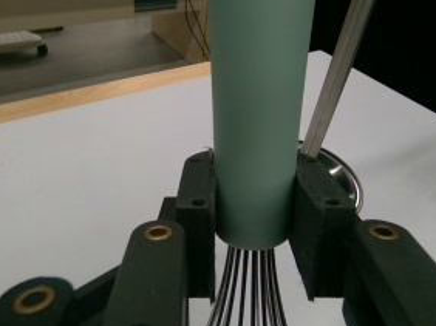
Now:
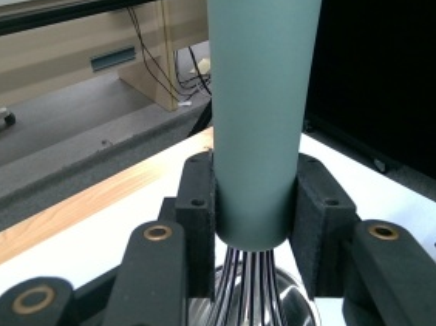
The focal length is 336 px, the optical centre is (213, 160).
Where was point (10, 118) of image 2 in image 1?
[42, 48]
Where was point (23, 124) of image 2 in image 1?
[55, 57]
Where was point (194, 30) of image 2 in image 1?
out of view
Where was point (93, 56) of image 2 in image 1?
out of view
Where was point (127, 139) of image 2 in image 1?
hidden
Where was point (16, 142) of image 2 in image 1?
[46, 72]
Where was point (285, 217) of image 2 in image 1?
on the gripper
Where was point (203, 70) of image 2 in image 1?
hidden
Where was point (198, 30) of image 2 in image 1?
out of view
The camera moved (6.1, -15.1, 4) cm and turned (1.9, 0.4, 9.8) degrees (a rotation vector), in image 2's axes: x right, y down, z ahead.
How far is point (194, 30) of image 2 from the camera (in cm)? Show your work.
Match in image 1: out of view, so can't triangulate
Depth ≈ 162.1 cm
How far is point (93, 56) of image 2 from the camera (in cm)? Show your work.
Match in image 1: out of view, so can't triangulate
Depth ≈ 139.1 cm
